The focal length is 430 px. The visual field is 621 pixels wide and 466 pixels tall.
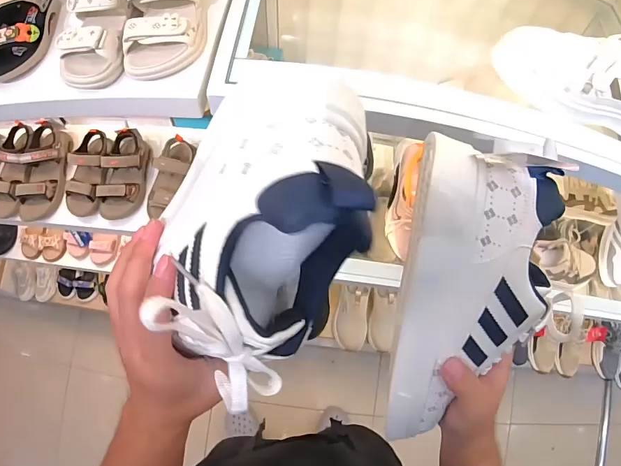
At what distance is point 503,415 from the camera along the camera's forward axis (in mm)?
1565

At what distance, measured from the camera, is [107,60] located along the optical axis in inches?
14.35

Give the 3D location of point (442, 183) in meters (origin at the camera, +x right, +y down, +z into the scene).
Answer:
(0.082, -0.032, 0.256)

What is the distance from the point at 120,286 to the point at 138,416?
110 mm

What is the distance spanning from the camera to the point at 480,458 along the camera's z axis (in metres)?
0.34

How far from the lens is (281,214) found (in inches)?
7.00

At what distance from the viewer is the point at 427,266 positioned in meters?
0.28

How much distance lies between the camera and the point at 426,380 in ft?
1.05

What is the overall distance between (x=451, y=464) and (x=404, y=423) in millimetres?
95

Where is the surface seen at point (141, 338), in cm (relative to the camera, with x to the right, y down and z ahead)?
(-11.3, 7.0, 26.5)

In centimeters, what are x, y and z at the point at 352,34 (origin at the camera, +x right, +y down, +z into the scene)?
(9.0, -39.6, 79.0)

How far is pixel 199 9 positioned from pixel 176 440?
424mm

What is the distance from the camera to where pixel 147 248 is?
27.4 cm

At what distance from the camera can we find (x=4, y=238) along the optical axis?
1.13 m

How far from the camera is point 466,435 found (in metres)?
0.34
